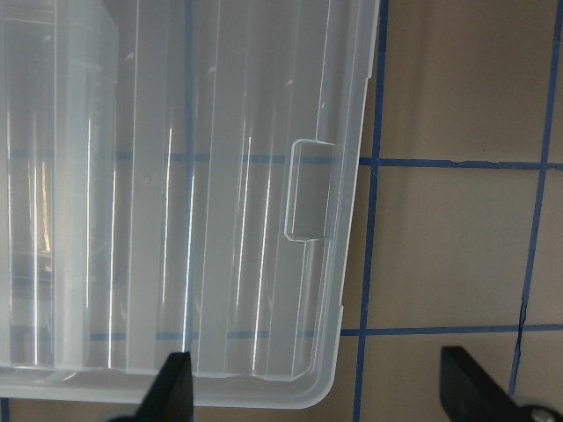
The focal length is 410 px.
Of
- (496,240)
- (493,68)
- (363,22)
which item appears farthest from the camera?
(496,240)

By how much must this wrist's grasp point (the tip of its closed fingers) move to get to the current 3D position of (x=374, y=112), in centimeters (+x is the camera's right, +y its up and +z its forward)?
(10.5, 18.3, 36.3)

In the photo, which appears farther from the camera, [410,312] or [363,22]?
[410,312]

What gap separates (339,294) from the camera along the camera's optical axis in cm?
35.2

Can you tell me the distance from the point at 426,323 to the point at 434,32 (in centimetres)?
39.1

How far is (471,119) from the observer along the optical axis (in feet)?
1.764

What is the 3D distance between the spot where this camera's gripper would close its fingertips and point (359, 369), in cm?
46.7

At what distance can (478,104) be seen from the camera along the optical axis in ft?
1.756

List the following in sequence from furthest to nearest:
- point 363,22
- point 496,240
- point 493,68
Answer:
point 496,240, point 493,68, point 363,22

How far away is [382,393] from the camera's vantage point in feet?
1.952

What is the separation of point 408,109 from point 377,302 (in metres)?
0.264

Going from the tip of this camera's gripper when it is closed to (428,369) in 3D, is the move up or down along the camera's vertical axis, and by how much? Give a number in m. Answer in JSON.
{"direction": "down", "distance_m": 0.174}

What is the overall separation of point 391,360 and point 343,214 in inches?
13.33

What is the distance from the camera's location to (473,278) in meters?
0.578

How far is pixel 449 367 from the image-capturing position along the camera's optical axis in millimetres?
137

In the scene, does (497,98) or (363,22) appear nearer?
(363,22)

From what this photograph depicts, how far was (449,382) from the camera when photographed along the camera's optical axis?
13.9cm

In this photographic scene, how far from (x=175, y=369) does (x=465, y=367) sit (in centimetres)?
9.2

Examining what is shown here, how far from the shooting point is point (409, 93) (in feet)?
1.717

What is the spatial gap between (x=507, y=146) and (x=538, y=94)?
0.258 feet

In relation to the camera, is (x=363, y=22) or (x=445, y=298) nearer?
(x=363, y=22)

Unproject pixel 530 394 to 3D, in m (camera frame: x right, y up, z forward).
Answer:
(0.377, -0.281, 0.622)

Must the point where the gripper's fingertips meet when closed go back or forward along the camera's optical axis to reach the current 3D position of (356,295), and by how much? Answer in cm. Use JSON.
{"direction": "forward", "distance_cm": 40.4}

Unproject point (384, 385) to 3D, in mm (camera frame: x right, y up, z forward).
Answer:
(147, -253, 593)

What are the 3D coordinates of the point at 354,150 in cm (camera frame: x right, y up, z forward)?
(5.9, 5.0, 33.9)

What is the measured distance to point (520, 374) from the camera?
61.4 cm

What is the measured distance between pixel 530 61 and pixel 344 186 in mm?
375
